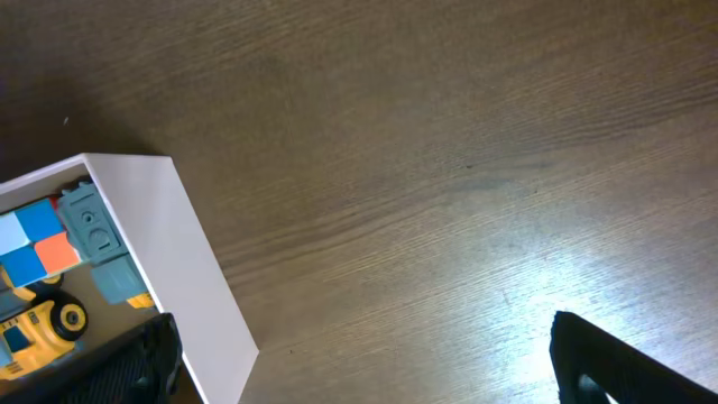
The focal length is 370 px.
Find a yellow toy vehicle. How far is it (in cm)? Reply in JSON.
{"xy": [43, 331], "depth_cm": 27.3}
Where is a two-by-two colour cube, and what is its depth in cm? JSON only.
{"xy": [38, 254], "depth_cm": 25.2}
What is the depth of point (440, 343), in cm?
32.9
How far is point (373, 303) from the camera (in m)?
0.32
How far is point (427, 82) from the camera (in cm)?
30.6
